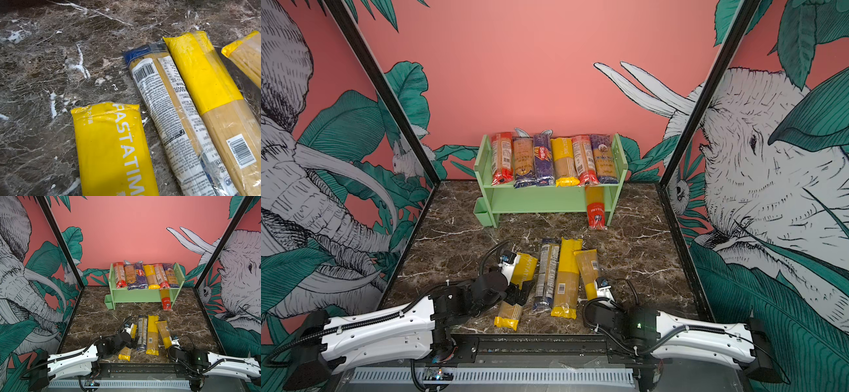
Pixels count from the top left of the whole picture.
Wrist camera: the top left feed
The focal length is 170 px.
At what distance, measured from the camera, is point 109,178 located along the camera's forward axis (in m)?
0.200

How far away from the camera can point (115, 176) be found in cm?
20.1

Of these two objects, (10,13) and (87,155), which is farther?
(10,13)

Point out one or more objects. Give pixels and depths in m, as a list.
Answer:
- PASTATIME pack (116, 167): 0.205 m

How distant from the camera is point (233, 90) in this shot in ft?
0.801

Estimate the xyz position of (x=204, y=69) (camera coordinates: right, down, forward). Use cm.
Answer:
(12.1, -4.4, 26.7)

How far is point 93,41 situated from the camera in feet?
1.103

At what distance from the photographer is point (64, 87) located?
0.294 metres

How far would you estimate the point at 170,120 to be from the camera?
0.737 feet

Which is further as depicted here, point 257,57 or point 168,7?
point 168,7

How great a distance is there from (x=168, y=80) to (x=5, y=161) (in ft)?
0.734

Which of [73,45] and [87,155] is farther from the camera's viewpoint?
[73,45]

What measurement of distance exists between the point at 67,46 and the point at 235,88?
28.8 centimetres

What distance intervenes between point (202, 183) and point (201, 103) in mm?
108

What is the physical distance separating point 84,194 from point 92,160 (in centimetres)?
3.4

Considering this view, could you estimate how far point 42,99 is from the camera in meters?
0.286

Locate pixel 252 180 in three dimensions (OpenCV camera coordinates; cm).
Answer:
(15.2, 9.8, 18.5)
